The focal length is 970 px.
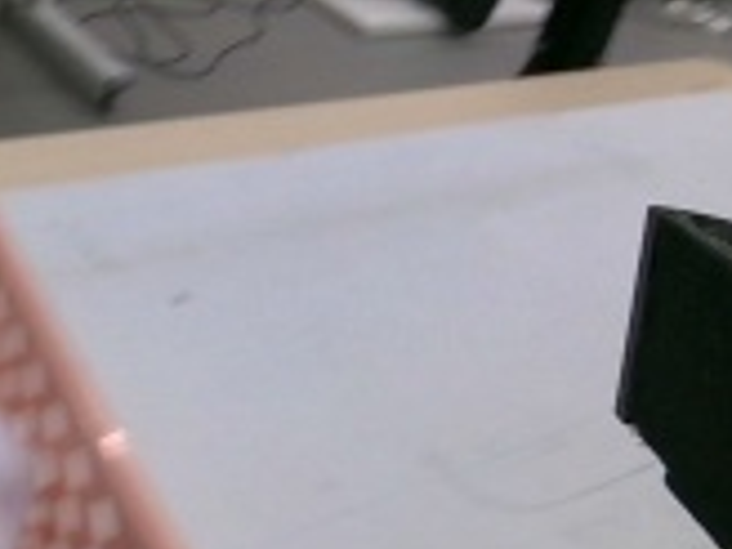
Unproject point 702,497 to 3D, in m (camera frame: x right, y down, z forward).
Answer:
(0.029, 0.020, 0.097)

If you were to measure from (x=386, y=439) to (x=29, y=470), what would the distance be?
14.8cm

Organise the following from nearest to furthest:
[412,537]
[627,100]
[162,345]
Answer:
[412,537] → [162,345] → [627,100]

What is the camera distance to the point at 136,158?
484 millimetres

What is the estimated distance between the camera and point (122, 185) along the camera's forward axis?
1.456 ft

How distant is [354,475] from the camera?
0.339 m

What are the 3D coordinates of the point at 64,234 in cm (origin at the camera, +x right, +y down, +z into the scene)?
(-12.9, -1.7, 40.1)

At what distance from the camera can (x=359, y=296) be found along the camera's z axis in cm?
42.4

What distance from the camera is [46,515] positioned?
0.238m

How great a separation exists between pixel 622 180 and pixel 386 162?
0.467 ft

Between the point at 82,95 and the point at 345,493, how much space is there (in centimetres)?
167.0

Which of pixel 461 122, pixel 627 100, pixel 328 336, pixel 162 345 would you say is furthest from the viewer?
pixel 627 100

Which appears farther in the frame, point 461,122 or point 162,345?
point 461,122

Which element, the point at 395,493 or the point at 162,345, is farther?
the point at 162,345

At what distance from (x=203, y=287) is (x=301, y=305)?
4.1cm

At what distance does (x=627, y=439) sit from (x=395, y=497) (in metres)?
0.107

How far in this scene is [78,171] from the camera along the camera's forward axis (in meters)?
0.459

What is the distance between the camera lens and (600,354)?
43.9 centimetres

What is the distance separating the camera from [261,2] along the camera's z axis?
97.29 inches

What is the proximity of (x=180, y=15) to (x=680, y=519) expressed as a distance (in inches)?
83.12

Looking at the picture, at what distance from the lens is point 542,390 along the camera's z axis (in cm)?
40.7

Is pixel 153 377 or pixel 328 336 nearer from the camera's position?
pixel 153 377

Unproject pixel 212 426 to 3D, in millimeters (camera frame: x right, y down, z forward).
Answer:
(-54, 53, 337)
